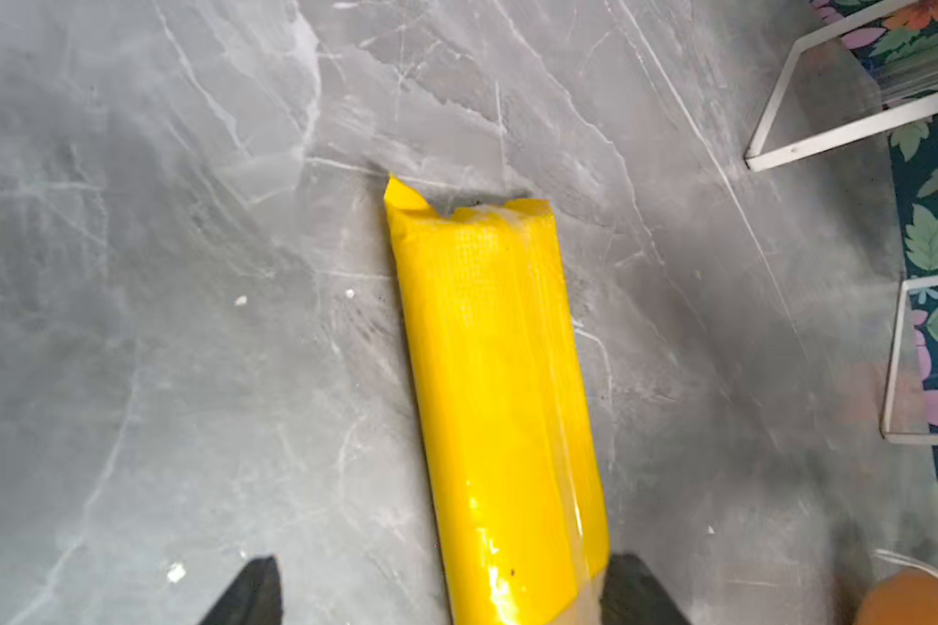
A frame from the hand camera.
Compute the distance along the gripper's forward axis from the finger tips to the pack near (493, 392). Use millimetres. Digits only. 112
Give the horizontal offset in the image from the fingertips to the pack near (493, 392). Use millimetres. Digits only. Positive means right. +18
